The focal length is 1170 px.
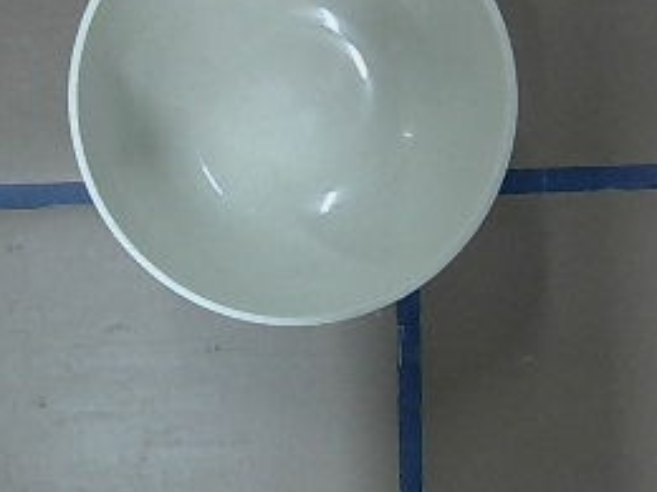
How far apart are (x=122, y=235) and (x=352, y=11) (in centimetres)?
13.0

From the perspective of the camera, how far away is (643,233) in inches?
18.60

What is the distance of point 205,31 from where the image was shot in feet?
1.508

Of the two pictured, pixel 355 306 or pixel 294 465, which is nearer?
pixel 355 306

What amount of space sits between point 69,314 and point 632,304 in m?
0.229

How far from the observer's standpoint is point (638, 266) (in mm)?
475

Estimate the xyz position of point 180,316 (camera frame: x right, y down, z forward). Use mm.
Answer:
(-60, 29, 477)

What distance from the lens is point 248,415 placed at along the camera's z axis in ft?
1.584

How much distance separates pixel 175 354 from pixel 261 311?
82mm

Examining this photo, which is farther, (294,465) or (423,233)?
(294,465)

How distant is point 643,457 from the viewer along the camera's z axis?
0.486 m

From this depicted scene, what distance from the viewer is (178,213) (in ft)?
1.472

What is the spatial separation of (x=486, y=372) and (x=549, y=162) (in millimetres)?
89

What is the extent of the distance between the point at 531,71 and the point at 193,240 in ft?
0.488

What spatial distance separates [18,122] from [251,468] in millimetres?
169

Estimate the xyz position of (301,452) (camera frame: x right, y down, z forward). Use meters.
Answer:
(-0.011, 0.086, 0.485)

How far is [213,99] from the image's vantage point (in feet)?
1.530

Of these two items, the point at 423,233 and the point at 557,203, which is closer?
the point at 423,233

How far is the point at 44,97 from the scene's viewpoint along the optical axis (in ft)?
1.524

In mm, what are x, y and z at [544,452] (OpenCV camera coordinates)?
(90, 86, 485)

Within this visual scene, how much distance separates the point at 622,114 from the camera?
46.6 centimetres
